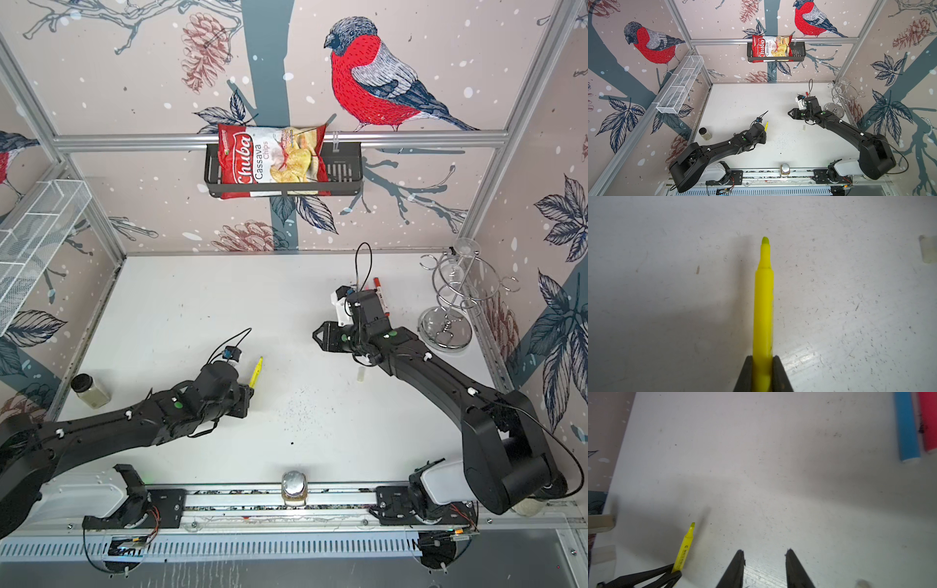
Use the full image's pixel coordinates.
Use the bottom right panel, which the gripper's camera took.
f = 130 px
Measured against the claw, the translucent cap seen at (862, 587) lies right.
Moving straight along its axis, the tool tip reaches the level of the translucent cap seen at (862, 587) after 27mm.
